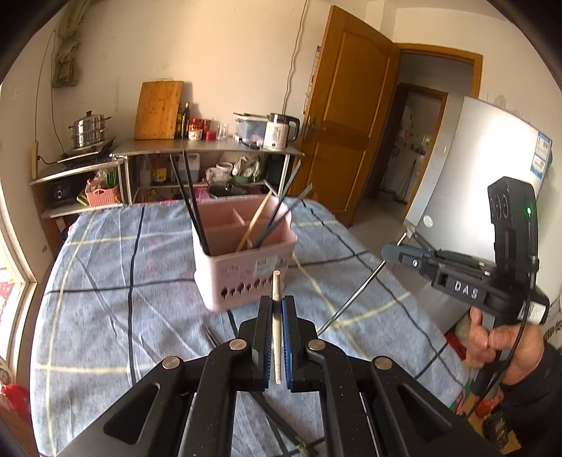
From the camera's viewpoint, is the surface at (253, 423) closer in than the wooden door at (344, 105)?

yes

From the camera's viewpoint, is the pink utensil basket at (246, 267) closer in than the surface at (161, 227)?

yes

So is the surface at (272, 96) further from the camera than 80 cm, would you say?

yes

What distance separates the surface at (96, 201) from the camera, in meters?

0.919

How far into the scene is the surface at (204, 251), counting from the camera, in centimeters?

26.9

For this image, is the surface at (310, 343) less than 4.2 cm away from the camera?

no

